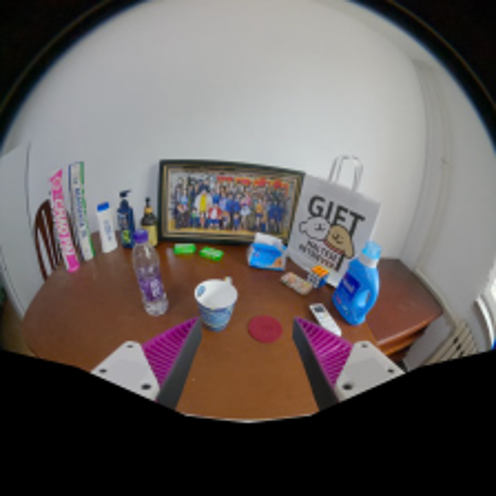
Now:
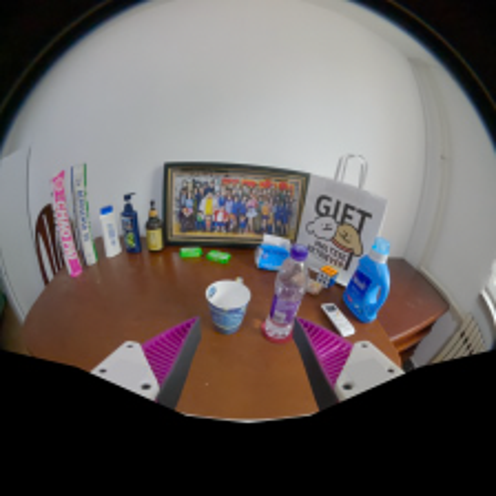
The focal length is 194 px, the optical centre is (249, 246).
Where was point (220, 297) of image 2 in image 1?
[208, 297]
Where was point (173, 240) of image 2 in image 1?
[168, 236]
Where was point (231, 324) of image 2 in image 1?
[218, 322]
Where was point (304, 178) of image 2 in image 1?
[299, 177]
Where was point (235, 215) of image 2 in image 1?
[229, 213]
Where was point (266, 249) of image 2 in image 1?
[258, 247]
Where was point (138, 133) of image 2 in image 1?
[135, 130]
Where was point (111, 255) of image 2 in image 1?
[107, 251]
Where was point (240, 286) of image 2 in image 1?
[228, 286]
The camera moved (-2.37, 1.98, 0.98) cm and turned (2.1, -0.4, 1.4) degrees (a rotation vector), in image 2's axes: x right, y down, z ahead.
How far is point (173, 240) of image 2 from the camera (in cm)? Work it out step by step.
Same point in image 1: (168, 236)
Lens distortion: small
Corrected for the turn = (168, 236) rotated by (-2.1, 0.4, -1.4) degrees = (170, 245)
Shift in y = 245 - 240 = 5 px, too small to triangulate
Depth: about 76.6 cm
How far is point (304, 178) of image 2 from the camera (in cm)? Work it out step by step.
Same point in image 1: (299, 177)
Lens distortion: too large to triangulate
Depth: about 76.9 cm
